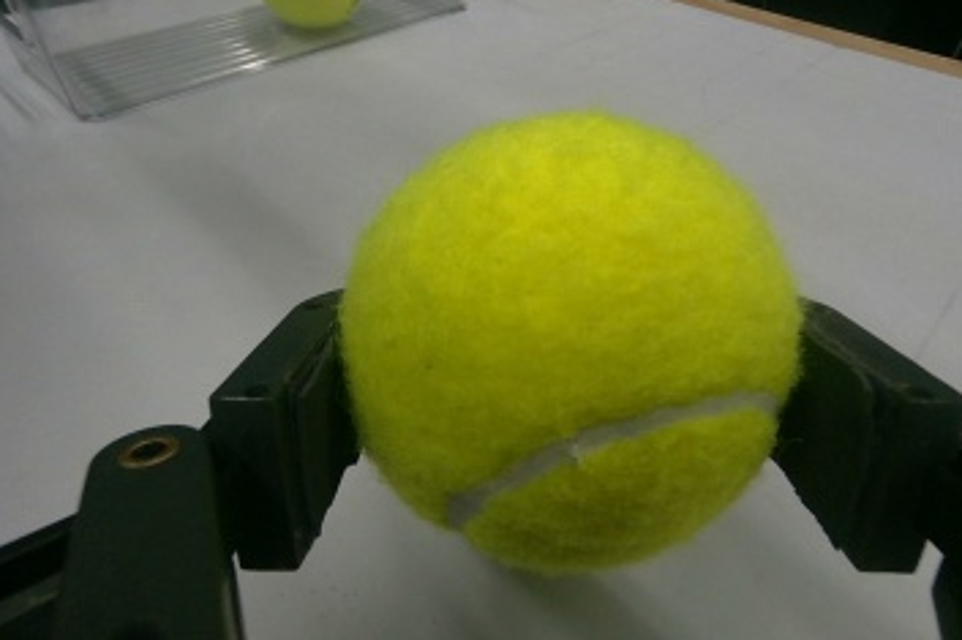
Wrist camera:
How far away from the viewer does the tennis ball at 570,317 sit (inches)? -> 2.1 in
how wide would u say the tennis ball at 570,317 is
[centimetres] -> 5.0 cm
